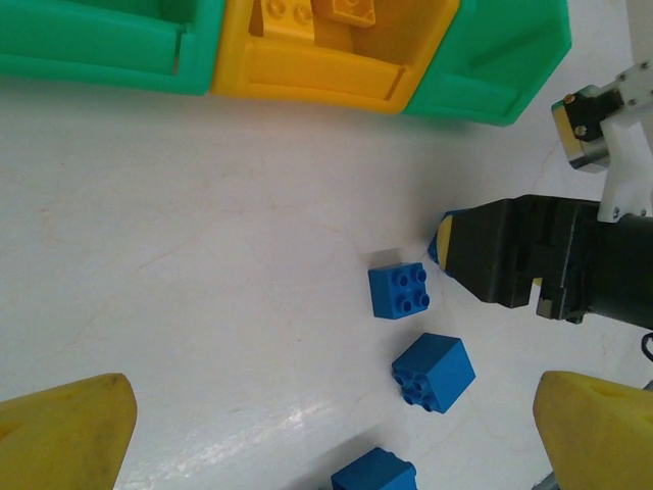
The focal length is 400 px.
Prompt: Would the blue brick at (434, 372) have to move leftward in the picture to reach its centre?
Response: yes

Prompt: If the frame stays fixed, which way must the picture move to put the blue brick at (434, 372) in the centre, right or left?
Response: left

